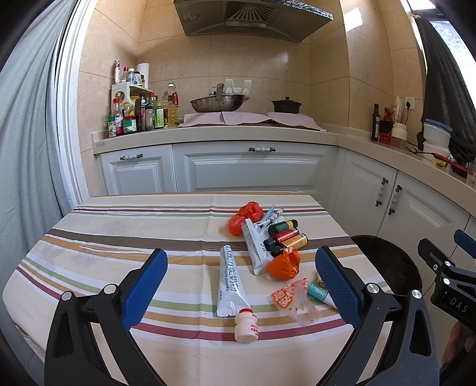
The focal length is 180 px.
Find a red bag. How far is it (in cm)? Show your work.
Pixel: (252, 210)
Opposite edges: (229, 231), (259, 206)
Size in the image = √((259 - 229)² + (231 - 206)²) = 39 px
Real size ≈ 8.0 cm
Depth = focal length × real size / size in the image = 180 × 8.0 / 39 = 36.9 cm
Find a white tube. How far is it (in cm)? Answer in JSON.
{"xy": [232, 298], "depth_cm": 20.3}
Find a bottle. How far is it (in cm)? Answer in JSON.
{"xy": [247, 321], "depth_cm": 16.4}
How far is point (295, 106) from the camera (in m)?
0.952
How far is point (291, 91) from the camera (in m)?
1.166
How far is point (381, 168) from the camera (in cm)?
54.7
